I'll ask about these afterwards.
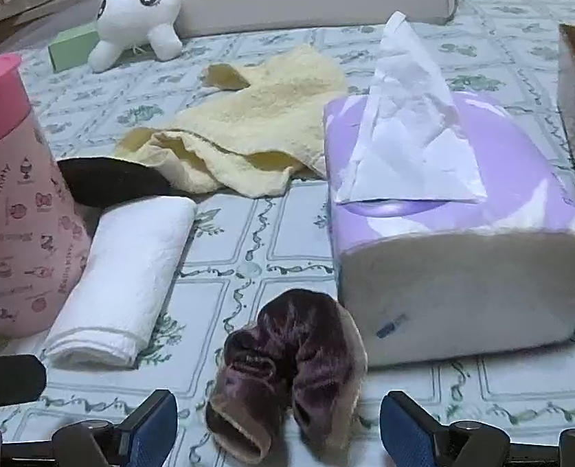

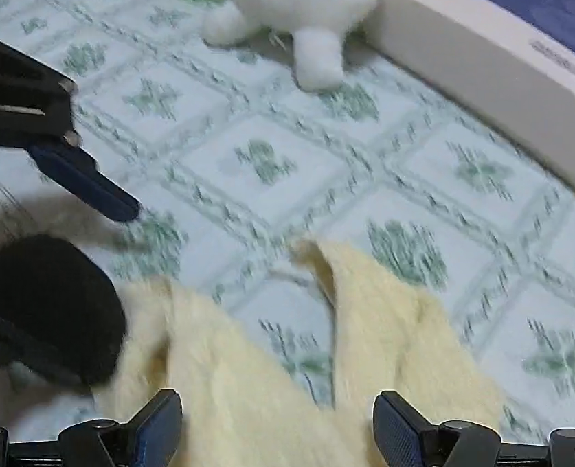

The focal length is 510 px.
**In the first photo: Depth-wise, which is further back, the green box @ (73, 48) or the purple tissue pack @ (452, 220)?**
green box

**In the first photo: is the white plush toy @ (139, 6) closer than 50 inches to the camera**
yes

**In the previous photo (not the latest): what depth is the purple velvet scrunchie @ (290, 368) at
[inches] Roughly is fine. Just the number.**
7

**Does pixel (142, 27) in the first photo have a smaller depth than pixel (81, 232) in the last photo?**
no

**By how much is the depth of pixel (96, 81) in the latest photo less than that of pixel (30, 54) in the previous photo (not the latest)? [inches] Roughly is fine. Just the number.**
18

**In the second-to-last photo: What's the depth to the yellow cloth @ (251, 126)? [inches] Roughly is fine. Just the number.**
14

